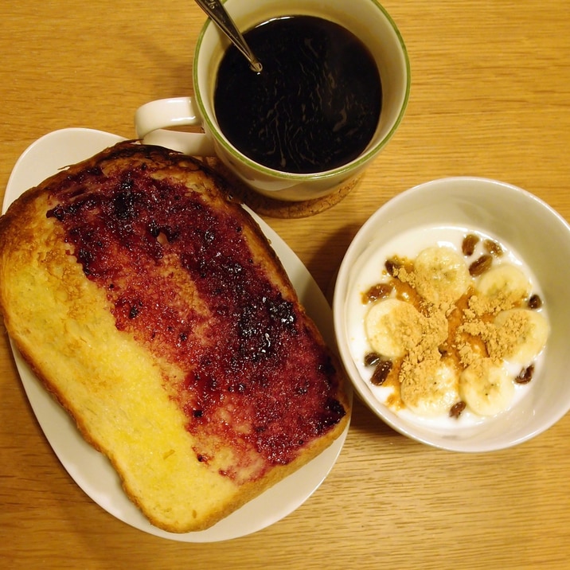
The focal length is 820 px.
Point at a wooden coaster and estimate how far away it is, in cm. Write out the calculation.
Location: (274, 204)
Edge pixels: (204, 161), (331, 207)
Apparent size = √((331 - 204)² + (207 - 161)²) = 135 px
Physical size ≈ 7.1 cm
Depth = focal length · physical size / apparent size = 820 · 7.1 / 135 = 43.1 cm
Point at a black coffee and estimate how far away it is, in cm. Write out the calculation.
Location: (300, 95)
Edge pixels: (214, 102), (381, 89)
Apparent size = √((381 - 214)² + (102 - 89)²) = 168 px
Physical size ≈ 7.7 cm
Depth = focal length · physical size / apparent size = 820 · 7.7 / 168 = 37.6 cm
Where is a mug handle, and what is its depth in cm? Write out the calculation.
Location: (173, 117)
Edge pixels: (137, 109), (213, 146)
Apparent size = √((213 - 137)² + (146 - 109)²) = 85 px
Physical size ≈ 3.7 cm
Depth = focal length · physical size / apparent size = 820 · 3.7 / 85 = 35.7 cm
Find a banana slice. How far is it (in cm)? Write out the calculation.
Location: (393, 327)
Edge pixels: (382, 301), (404, 354)
Apparent size = √((404 - 382)² + (354 - 301)²) = 57 px
Physical size ≈ 2.8 cm
Depth = focal length · physical size / apparent size = 820 · 2.8 / 57 = 40.3 cm
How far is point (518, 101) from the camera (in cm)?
45.2
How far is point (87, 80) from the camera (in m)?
0.428
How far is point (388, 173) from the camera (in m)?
0.440
